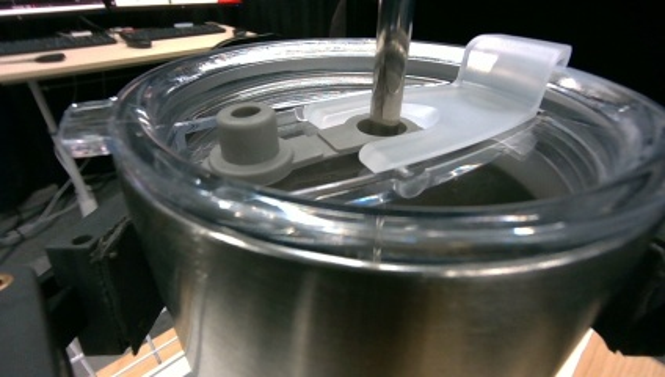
1. Of the point at (77, 38) and the point at (204, 30), which has the smaller depth? Reply in plain English.
Closer: the point at (77, 38)
2. How far off is the point at (43, 143) from whoever took this picture, in centimeters? A rough figure will do. Reply in plain English.
The point at (43, 143) sits about 160cm away.
3. Would you say the point at (61, 183) sits under 90cm away from the camera? Write 1 for yes and 0 for no.
0
4. depth of the point at (5, 233)
Report lengths in centimeters. A rough figure will do. Reply in plain English.
It's roughly 149cm from the lens.
5. Which of these two is further from the camera: the point at (358, 30), the point at (10, 151)? Reply in plain English.
That's the point at (10, 151).
